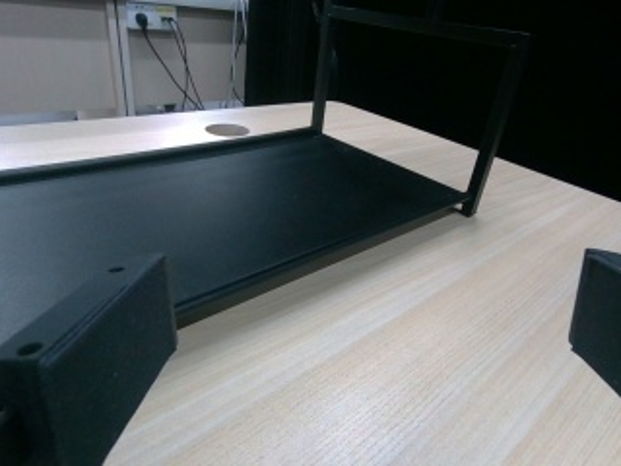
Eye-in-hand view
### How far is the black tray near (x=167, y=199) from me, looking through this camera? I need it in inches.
11.9

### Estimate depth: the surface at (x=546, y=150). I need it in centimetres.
81.9

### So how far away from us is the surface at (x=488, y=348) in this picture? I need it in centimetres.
20.8

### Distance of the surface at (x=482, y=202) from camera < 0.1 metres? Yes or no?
no

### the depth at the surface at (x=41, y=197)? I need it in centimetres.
28.9

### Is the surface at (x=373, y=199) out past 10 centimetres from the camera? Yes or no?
yes

